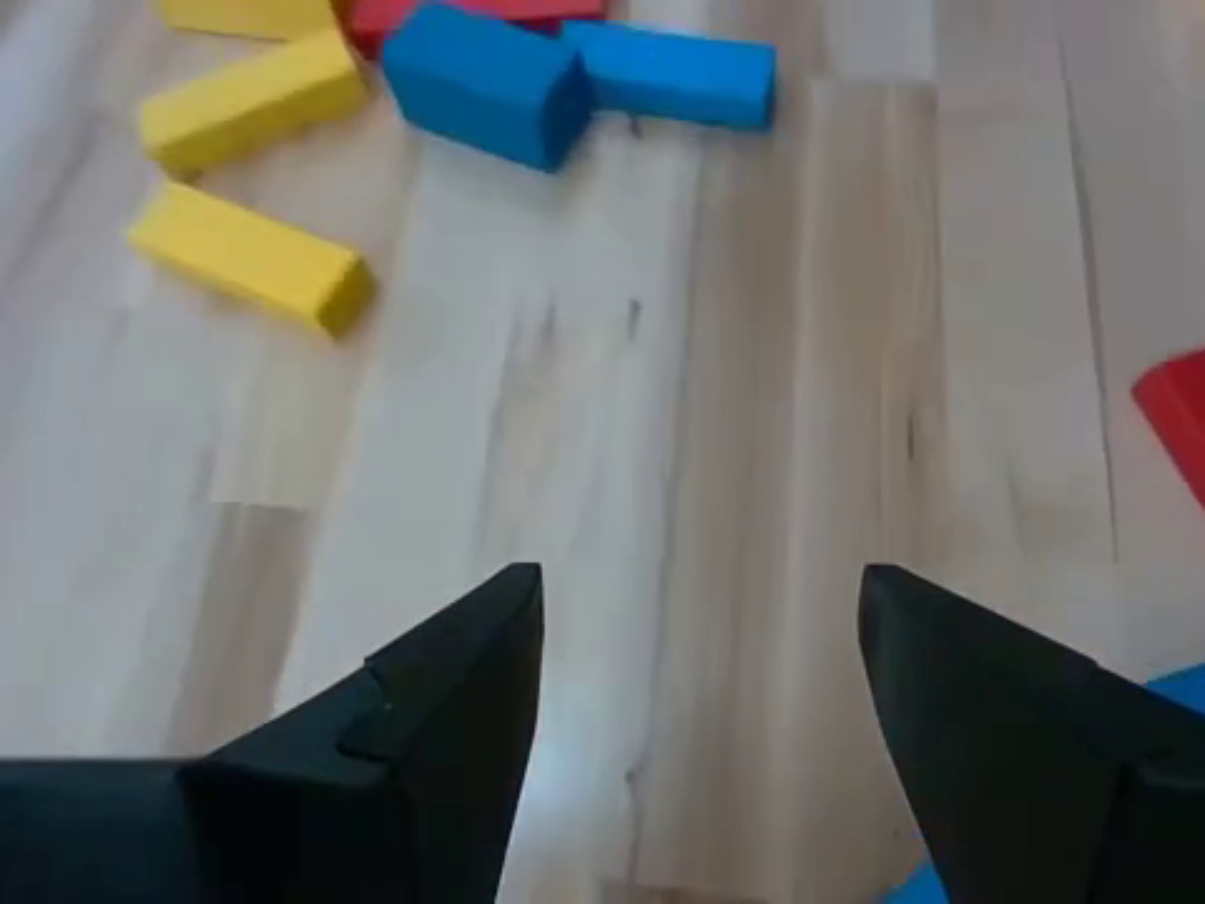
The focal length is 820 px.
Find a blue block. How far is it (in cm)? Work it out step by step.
Position in the image: (488, 79)
Opposite edges: (384, 47), (589, 120)
Apparent size = sqrt((589 - 384)**2 + (120 - 47)**2) = 218 px
True size ~ 7.0 cm
Depth = focal length * true size / apparent size = 820 * 7.0 / 218 = 26.3 cm
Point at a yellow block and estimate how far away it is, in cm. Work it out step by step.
Position in the image: (254, 259)
Opposite edges: (143, 213), (367, 303)
Apparent size = sqrt((367 - 143)**2 + (303 - 213)**2) = 241 px
True size ~ 7.9 cm
Depth = focal length * true size / apparent size = 820 * 7.9 / 241 = 26.9 cm
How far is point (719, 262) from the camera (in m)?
0.259
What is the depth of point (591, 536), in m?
0.228
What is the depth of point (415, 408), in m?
0.246
